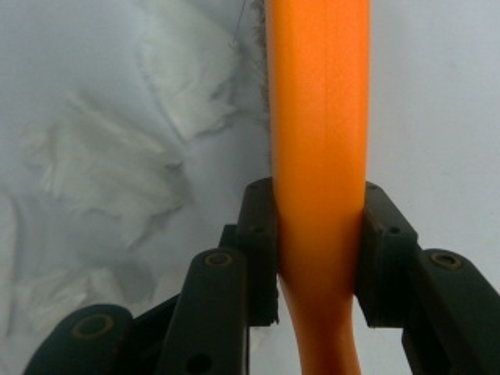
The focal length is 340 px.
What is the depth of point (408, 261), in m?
0.08
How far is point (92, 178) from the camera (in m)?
0.13
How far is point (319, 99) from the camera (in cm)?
7.6
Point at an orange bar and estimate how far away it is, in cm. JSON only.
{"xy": [316, 27], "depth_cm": 7.2}
